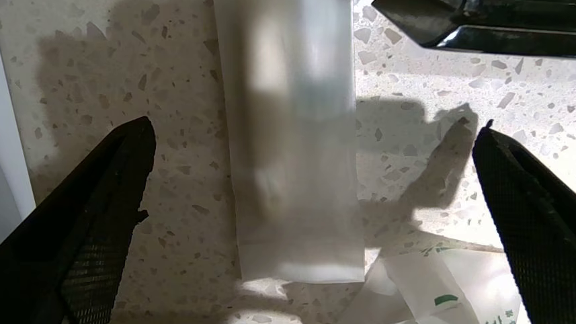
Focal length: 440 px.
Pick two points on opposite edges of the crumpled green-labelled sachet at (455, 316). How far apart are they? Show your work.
True span ≈ 5.8 cm
Edge pixels: (343, 312), (517, 319)
Span in the image = √((517 - 343)² + (319 - 312)²) = 174 px
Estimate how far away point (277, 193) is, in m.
0.142
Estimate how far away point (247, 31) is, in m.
0.120
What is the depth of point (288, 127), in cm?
13.2
